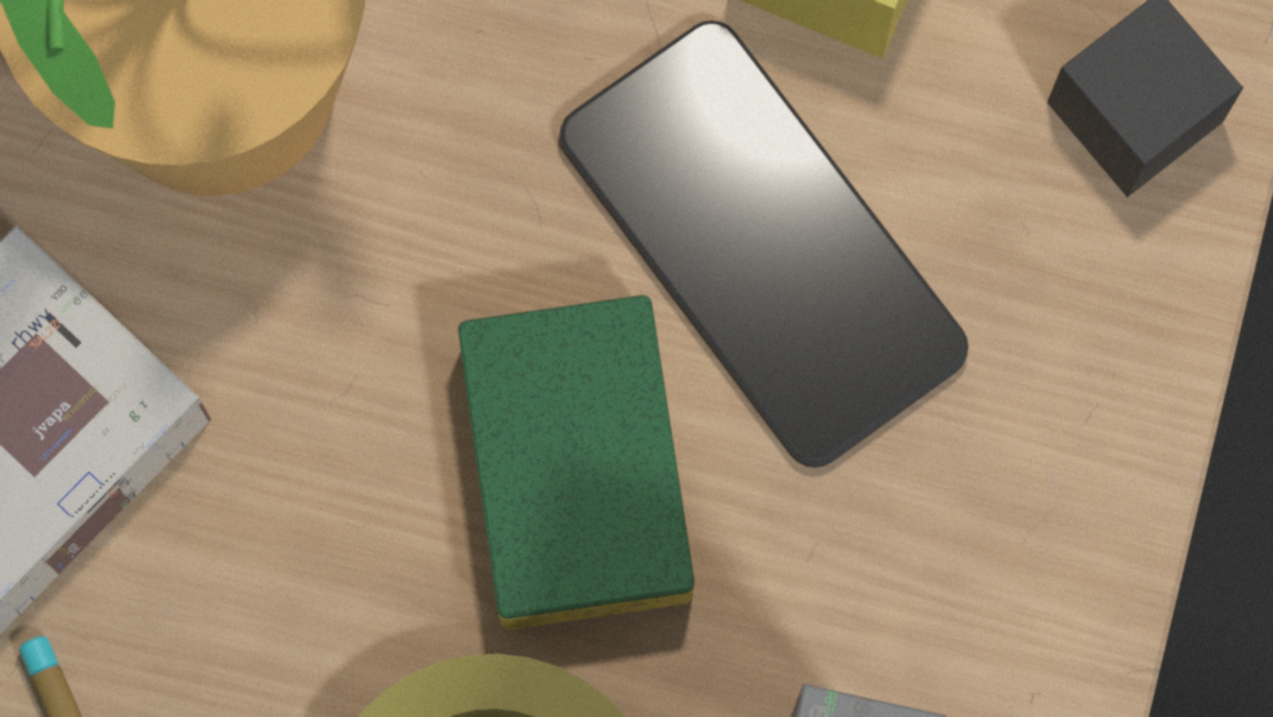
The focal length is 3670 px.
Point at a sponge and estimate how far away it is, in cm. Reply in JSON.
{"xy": [576, 462], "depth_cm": 118.1}
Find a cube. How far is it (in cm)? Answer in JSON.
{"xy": [1143, 94], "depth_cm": 119.6}
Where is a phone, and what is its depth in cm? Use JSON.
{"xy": [764, 243], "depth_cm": 122.1}
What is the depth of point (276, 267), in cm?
122.7
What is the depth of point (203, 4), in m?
1.136
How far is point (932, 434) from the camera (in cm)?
121.6
